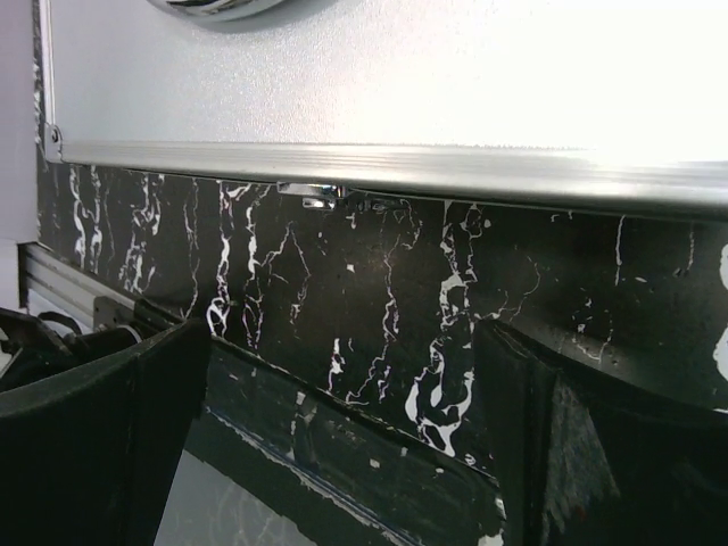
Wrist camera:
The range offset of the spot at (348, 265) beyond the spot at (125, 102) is 155 millimetres.
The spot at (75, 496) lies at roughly 76 millimetres from the camera.
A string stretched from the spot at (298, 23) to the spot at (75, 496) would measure 107 millimetres.
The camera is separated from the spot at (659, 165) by 69 millimetres.
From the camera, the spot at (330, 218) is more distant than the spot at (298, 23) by 206 millimetres.
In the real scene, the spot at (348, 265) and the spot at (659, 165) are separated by 245 millimetres, point to point.
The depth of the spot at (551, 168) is 77 millimetres.
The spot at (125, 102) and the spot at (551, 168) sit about 142 millimetres from each other.
